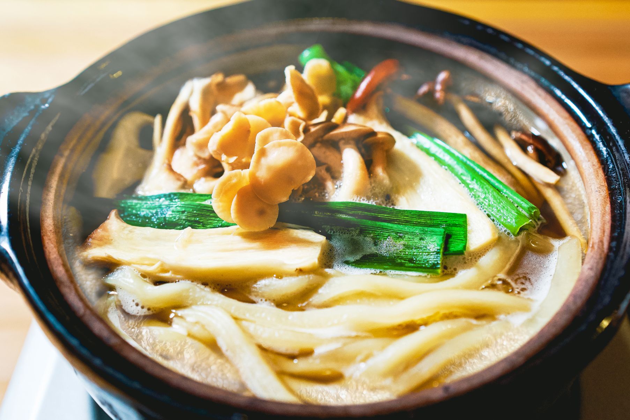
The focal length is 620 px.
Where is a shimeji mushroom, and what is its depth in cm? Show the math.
Location: (351, 161)
Edges: (348, 124), (354, 199)
Size in pixels = √((354 - 348)² + (199 - 124)²) = 75 px
True size ≈ 2.6 cm
Distance from the camera = focal length · true size / size in pixels = 620 · 2.6 / 75 = 21.5 cm
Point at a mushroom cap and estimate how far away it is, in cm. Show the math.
Location: (280, 170)
Edges: (254, 191), (306, 148)
Size in pixels = √((306 - 254)² + (191 - 148)²) = 67 px
True size ≈ 2.0 cm
Distance from the camera = focal length · true size / size in pixels = 620 · 2.0 / 67 = 18.5 cm
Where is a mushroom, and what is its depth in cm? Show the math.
Location: (165, 148)
Edges: (155, 193), (188, 80)
Size in pixels = √((188 - 155)² + (193 - 80)²) = 118 px
True size ≈ 4.3 cm
Distance from the camera = focal length · true size / size in pixels = 620 · 4.3 / 118 = 22.6 cm
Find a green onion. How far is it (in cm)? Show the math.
Location: (331, 220)
Edges: (117, 203), (465, 243)
Size in pixels = √((465 - 117)² + (243 - 203)²) = 350 px
True size ≈ 11.2 cm
Distance from the camera = focal length · true size / size in pixels = 620 · 11.2 / 350 = 19.8 cm
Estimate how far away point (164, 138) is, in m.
0.233
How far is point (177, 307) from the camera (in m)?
0.185
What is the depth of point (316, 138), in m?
0.215
